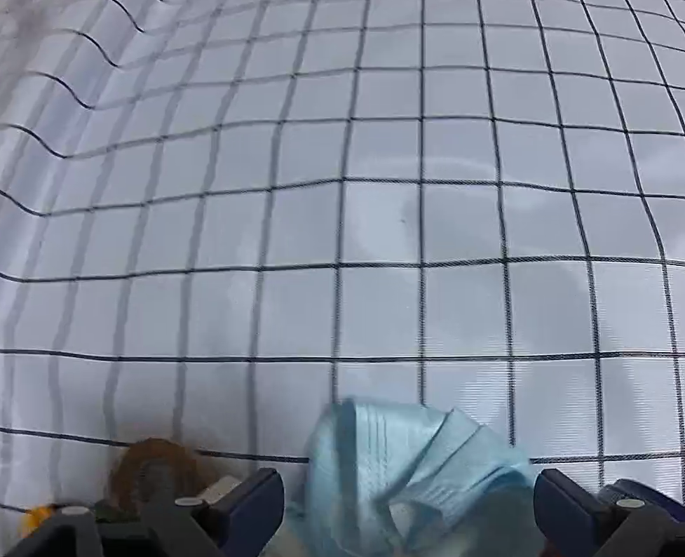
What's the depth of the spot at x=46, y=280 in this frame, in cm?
24.4 centimetres or so.
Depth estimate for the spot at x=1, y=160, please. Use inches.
Depth: 9.5 inches.
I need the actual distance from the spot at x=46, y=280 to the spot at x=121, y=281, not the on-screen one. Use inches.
Roughly 2.0 inches.
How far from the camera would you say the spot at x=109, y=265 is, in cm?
24.1 centimetres from the camera.
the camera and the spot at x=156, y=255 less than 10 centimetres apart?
Nope.
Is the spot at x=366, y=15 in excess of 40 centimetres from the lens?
Nope.
